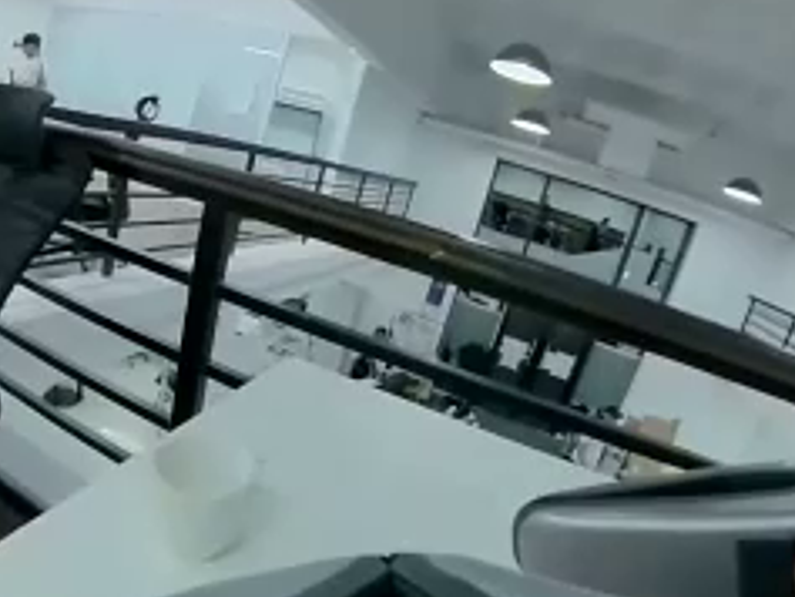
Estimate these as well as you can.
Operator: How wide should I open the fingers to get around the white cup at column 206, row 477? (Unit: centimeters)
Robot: Approximately 7 centimeters.
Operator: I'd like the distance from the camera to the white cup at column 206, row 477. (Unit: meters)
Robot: Approximately 0.37 meters.
